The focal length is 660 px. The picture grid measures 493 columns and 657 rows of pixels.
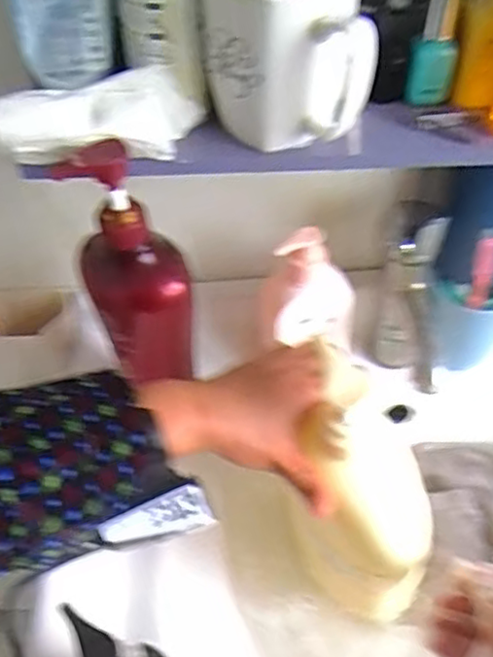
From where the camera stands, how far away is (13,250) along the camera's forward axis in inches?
24.69

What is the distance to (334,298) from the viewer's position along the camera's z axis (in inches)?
21.95

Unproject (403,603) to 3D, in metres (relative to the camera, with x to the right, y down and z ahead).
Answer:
(0.138, 0.242, 0.562)

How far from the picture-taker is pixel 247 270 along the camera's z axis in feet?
2.123

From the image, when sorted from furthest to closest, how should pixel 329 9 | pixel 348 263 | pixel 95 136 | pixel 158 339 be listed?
1. pixel 348 263
2. pixel 158 339
3. pixel 95 136
4. pixel 329 9

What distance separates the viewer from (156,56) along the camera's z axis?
42.5cm

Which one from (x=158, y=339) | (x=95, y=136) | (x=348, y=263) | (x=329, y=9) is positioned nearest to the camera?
(x=329, y=9)

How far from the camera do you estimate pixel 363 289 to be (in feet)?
2.110

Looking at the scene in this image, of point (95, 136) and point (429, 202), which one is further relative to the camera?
point (429, 202)

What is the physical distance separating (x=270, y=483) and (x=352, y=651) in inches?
6.57

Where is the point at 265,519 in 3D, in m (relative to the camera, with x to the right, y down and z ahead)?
(0.019, 0.183, 0.617)

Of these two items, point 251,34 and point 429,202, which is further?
point 429,202

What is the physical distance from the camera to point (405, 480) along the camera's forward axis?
0.458 m

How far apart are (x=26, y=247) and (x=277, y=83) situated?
0.325 m

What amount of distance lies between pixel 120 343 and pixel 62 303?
0.177 metres

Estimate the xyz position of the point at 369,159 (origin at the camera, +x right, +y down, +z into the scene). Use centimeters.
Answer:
(8.4, -11.5, 45.4)

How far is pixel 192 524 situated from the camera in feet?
1.309

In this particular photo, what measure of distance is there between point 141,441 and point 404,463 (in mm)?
195

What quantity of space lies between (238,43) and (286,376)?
0.678 ft

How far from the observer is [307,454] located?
0.430m

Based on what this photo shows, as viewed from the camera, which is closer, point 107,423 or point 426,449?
point 107,423

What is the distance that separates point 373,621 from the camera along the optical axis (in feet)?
1.837

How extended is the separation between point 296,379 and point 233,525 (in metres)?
0.233
